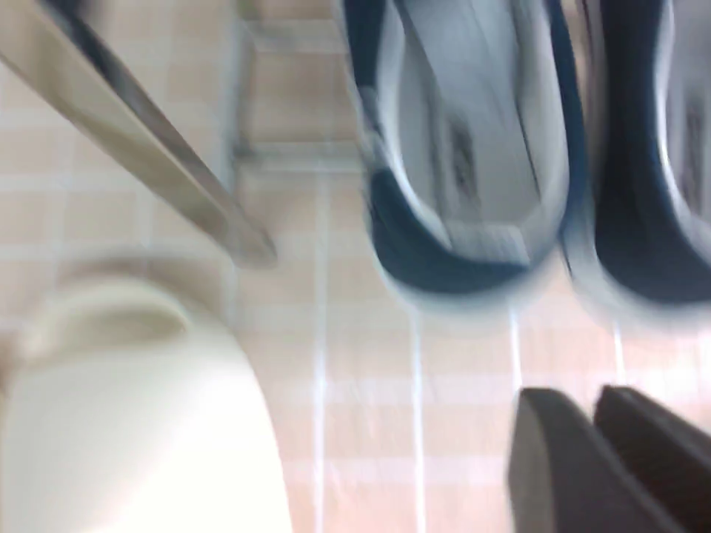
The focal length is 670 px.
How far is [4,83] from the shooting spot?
37.9 centimetres

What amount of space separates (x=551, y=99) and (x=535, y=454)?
135 mm

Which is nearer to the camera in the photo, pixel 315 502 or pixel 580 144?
pixel 580 144

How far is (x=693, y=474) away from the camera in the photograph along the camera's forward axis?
93mm

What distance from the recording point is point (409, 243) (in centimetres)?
20.8

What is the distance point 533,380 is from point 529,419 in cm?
22.1

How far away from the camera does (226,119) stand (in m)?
0.366

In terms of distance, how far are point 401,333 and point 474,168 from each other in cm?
13.2

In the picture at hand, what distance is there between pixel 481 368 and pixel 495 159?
0.453ft

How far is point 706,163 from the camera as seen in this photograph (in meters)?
0.198

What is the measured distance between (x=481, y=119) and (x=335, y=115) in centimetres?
15.2

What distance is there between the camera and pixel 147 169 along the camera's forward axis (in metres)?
0.213

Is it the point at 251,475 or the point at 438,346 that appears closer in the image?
the point at 251,475

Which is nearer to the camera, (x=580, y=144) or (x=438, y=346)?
(x=580, y=144)

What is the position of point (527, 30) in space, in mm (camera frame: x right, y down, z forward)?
(55, -76, 221)

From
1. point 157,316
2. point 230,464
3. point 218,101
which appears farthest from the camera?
point 218,101

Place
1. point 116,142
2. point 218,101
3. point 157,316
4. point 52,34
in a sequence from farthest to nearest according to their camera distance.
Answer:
point 218,101
point 157,316
point 116,142
point 52,34

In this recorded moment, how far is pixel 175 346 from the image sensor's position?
29.0 cm

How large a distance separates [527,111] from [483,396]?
0.506 feet

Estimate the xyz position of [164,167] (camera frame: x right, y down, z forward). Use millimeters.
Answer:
(-61, -32, 211)

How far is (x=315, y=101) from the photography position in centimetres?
36.6

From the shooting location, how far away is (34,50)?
5.46 inches

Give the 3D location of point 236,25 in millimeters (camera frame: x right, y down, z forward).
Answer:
(-68, -139, 384)
